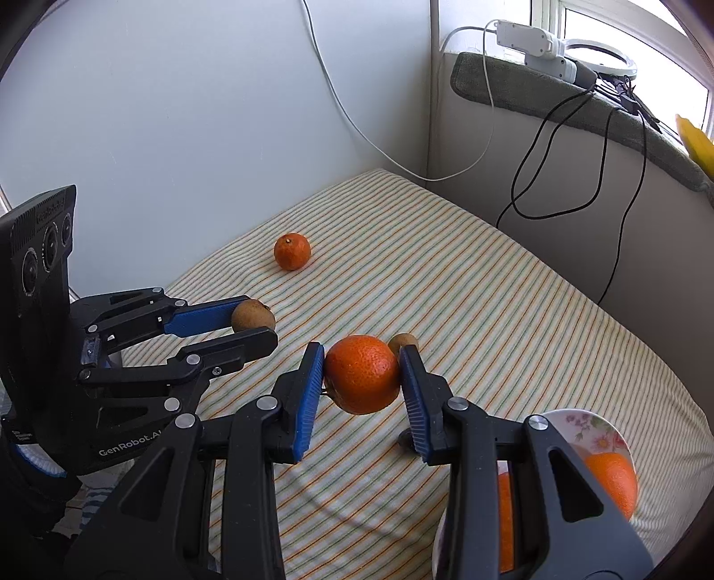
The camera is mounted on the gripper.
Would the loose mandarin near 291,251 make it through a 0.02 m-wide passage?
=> no
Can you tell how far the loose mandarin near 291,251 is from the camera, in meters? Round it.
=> 0.27 m
